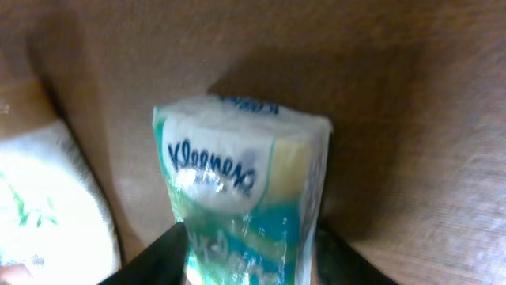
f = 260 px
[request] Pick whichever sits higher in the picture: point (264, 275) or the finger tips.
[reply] the finger tips
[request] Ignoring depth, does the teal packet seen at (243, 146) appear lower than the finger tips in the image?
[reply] no
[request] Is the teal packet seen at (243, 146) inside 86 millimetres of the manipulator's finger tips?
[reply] yes
